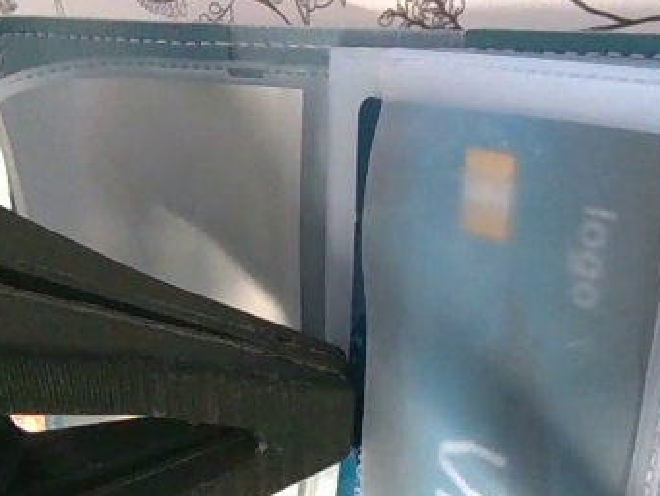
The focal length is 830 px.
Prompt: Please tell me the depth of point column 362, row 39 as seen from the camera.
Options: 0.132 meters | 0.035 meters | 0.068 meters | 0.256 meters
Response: 0.132 meters

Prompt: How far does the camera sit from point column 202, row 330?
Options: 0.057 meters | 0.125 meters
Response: 0.125 meters

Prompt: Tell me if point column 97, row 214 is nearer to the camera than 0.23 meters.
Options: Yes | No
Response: Yes

